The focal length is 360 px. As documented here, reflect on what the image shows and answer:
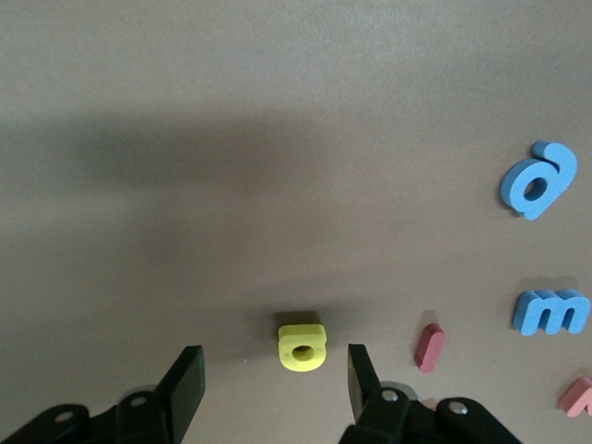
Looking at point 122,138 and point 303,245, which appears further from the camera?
point 303,245

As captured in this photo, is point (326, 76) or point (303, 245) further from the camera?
point (303, 245)

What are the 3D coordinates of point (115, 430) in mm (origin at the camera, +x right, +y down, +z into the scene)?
(-54, 60, 104)

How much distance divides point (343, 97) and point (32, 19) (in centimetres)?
11.8

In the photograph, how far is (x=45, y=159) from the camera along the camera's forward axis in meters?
0.147

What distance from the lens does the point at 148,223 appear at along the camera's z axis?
161 mm

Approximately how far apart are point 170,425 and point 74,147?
0.114 metres

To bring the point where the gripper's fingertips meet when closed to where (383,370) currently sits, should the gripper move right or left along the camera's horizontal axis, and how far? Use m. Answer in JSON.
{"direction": "right", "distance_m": 0.059}

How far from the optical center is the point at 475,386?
0.218m

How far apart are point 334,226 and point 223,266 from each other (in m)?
0.057

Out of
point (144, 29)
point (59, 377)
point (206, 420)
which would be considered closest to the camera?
point (144, 29)

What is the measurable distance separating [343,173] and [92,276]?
0.417ft

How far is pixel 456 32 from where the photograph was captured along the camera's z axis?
0.143 metres

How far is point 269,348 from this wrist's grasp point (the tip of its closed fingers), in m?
0.030

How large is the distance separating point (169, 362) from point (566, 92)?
230mm

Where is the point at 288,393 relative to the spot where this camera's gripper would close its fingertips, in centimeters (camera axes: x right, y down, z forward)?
(0.4, 3.5, 4.2)

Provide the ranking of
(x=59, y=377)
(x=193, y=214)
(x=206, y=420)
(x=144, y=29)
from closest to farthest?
(x=144, y=29)
(x=193, y=214)
(x=59, y=377)
(x=206, y=420)

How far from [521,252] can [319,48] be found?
0.143 meters

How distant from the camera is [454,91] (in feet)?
0.496

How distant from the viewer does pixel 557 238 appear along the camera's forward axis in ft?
0.600

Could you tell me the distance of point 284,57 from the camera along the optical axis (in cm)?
14.1

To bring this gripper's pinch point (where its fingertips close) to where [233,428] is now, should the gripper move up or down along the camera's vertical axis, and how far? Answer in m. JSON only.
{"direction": "down", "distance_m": 0.059}

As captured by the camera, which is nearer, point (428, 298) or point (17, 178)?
point (17, 178)

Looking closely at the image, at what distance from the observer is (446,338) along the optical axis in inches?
7.92

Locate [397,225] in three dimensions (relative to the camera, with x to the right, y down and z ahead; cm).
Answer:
(4.7, 0.0, 17.2)

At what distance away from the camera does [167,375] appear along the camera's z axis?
5.07 inches

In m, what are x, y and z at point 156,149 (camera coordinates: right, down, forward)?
(-0.060, -0.032, 0.150)
